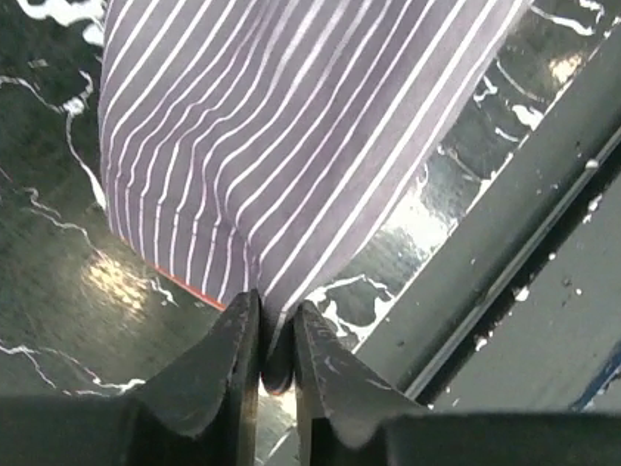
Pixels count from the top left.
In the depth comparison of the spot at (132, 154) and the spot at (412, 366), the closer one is the spot at (132, 154).
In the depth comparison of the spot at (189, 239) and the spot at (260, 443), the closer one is the spot at (189, 239).
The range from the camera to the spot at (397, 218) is 238 mm.
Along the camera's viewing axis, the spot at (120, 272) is 220 mm out.
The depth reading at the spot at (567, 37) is 239 mm.
